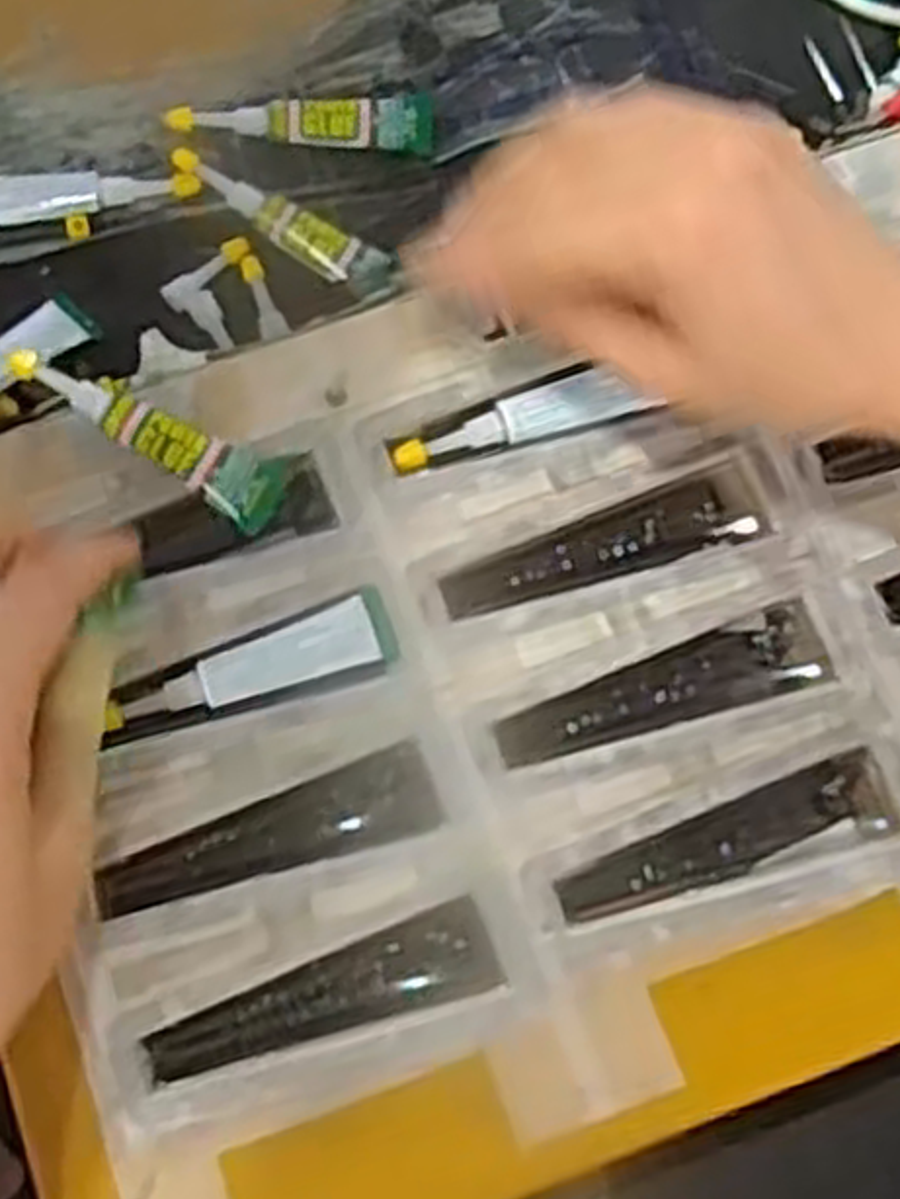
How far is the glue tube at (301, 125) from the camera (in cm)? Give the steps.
Edge pixels: (171, 110), (435, 125)
Actual size ≈ 8.4 cm
Apparent size = sqrt((435 - 171)^2 + (125 - 110)^2) = 264 px
Focal length ≈ 1450 px
Depth = focal length * actual size / apparent size = 1450 * 8.4 / 264 = 46.1 cm
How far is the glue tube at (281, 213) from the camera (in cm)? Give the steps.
Edge pixels: (170, 163), (392, 284)
Actual size ≈ 7.8 cm
Apparent size = sqrt((392 - 170)^2 + (284 - 163)^2) = 253 px
Depth = focal length * actual size / apparent size = 1450 * 7.8 / 253 = 44.7 cm
